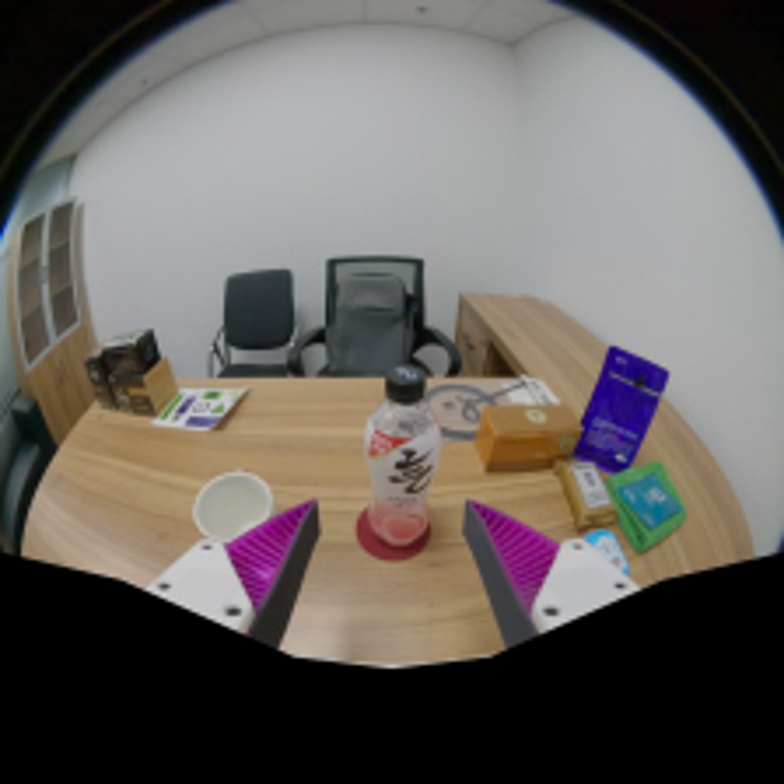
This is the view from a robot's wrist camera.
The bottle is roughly six centimetres across.
